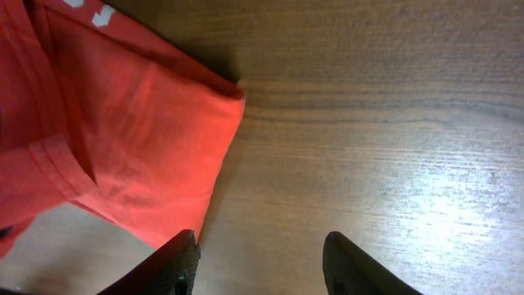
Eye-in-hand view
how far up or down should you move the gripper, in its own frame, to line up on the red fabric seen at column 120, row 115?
0.4 inches up
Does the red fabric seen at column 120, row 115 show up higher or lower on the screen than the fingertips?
higher
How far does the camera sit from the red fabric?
7.7 inches
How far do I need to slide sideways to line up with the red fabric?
4.1 inches left
